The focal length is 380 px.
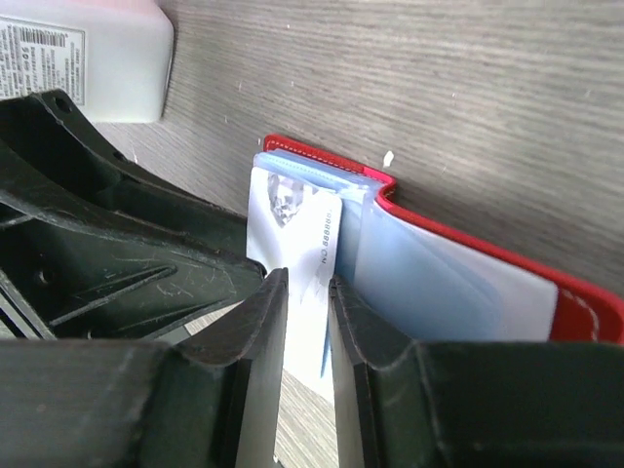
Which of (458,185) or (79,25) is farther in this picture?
(79,25)

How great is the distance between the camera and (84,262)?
0.145 meters

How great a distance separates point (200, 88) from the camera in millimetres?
228

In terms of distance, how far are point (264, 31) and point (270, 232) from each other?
0.303 feet

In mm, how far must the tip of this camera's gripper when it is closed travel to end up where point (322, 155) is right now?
50

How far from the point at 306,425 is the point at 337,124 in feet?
0.494

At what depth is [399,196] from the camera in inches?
5.17

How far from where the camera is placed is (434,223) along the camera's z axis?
114 millimetres

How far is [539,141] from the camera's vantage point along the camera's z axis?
96 mm

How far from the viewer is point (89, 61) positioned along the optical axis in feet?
0.729

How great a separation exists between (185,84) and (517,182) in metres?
0.212

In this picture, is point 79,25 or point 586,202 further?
point 79,25

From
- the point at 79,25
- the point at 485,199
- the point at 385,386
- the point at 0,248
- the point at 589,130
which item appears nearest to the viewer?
the point at 385,386

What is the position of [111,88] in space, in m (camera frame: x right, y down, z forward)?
(-0.128, -0.092, 0.240)

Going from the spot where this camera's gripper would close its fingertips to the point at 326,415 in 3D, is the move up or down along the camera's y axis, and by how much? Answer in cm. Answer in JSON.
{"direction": "down", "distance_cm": 6.9}

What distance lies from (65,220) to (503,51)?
0.144m

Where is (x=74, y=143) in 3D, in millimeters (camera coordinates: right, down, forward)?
(-102, -38, 161)

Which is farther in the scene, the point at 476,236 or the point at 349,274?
the point at 349,274

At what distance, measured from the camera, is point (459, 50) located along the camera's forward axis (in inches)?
4.24

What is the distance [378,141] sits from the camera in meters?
0.134

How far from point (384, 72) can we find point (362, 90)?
0.036 feet

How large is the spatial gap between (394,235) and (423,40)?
6.0 cm

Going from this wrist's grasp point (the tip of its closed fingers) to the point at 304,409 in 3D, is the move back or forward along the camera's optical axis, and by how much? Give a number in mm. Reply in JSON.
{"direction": "forward", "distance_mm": 46}

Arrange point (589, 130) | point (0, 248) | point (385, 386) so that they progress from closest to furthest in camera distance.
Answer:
1. point (385, 386)
2. point (589, 130)
3. point (0, 248)

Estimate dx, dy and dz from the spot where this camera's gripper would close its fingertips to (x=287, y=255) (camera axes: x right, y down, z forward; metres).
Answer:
(-0.008, -0.008, 0.014)

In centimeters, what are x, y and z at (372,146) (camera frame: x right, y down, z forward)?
(2.1, -3.1, 13.7)

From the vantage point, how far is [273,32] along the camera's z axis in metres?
0.169
